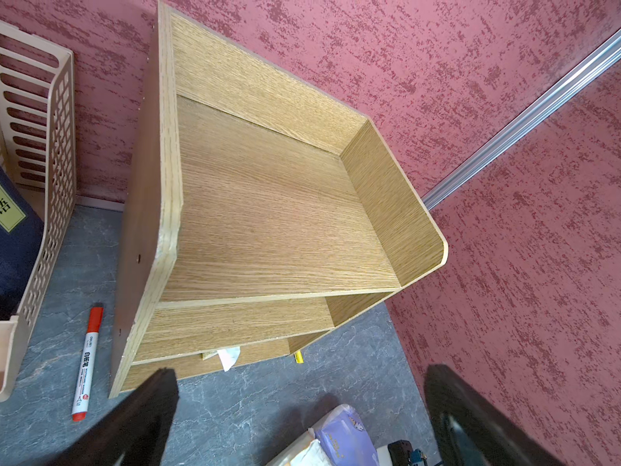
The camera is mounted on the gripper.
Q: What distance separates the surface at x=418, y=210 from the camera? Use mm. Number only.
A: 358
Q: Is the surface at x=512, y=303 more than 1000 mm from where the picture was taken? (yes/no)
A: No.
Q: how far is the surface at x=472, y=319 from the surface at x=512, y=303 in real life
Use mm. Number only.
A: 100
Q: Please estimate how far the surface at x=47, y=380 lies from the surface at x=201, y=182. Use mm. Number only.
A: 356
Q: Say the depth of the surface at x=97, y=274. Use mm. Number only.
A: 446
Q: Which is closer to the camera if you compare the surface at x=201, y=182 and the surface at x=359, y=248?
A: surface at x=201, y=182
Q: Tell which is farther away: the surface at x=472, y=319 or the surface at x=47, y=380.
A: surface at x=472, y=319
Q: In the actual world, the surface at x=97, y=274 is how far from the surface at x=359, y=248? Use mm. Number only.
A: 452
